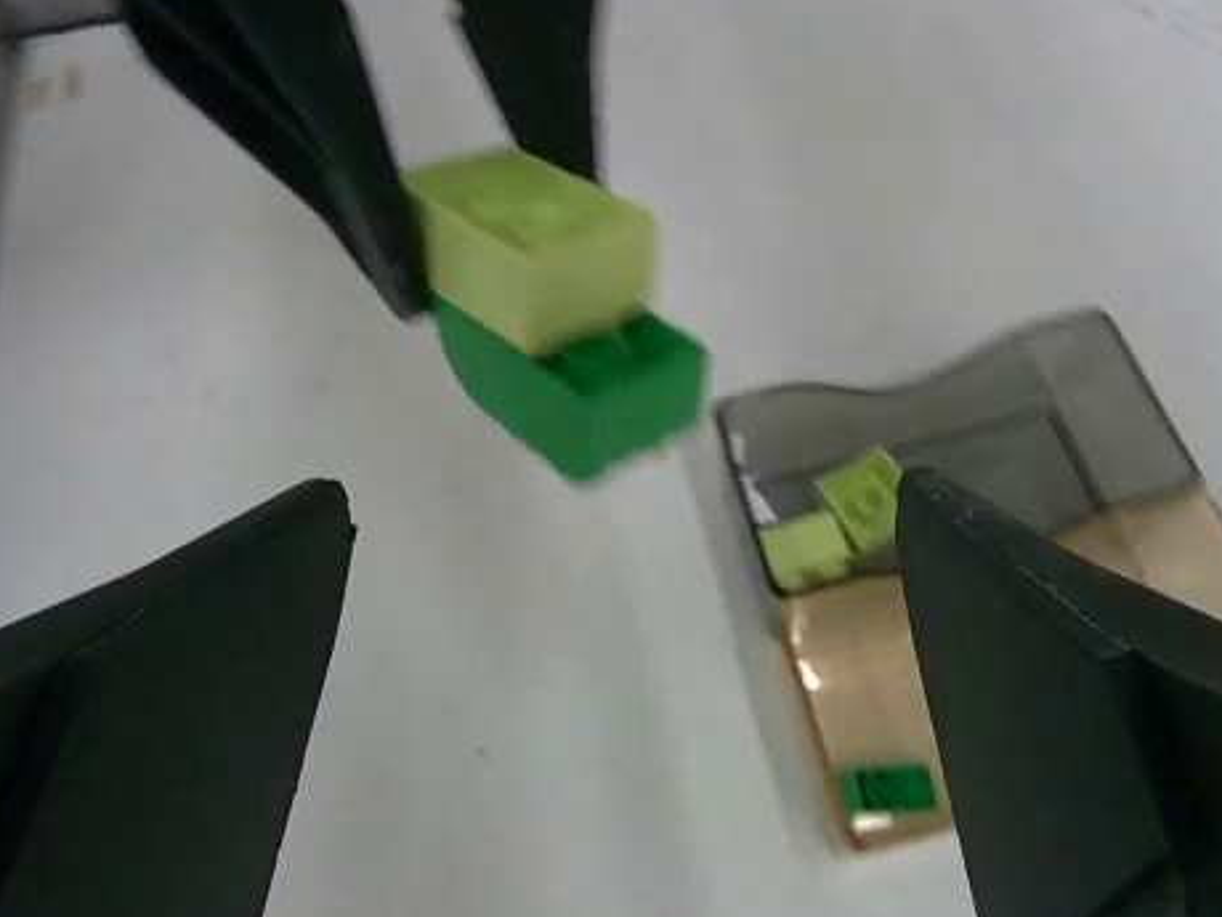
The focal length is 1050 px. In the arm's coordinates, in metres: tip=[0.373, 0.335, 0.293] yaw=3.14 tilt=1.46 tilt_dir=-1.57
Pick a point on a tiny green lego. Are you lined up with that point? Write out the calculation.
Tiny green lego: pixel (537, 253)
Spot straight below the gripper: (663, 831)
Gap right in the image ≈ -0.016 m
Gap up in the image ≈ 0.055 m
Image right, in the arm's axes = (cos(yaw), sin(yaw)) = (cos(3.14), sin(3.14)) = (-1.000, 0.002)
Image up, in the arm's axes = (-sin(yaw), cos(yaw)) = (-0.002, -1.000)
Move = gap right × image right + gap up × image up = -0.016 × (-1.000, 0.002) + 0.055 × (-0.002, -1.000) = (0.016, -0.055) m
Target = tip + move = (0.373, 0.335) + (0.016, -0.055) = (0.389, 0.280) m
Length of the move = √(0.016² + (-0.055)²) = 0.057 m
Lined up (within 0.02 m)? 0.057 ≥ 0.02, so no
